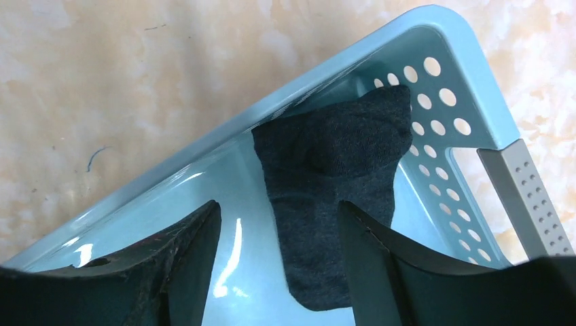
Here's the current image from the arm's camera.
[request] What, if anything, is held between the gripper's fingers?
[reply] Nothing is held between the gripper's fingers, which are open.
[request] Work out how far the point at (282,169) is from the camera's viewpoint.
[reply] 15.7 cm
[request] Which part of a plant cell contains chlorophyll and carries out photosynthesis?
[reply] The chloroplast contains chlorophyll and carries out photosynthesis.
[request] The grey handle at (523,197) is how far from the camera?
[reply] 11.9 cm
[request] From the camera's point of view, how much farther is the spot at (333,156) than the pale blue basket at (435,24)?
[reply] 3.6 cm
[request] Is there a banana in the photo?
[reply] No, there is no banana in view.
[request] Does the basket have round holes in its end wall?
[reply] Yes, the end wall has rows of round holes.
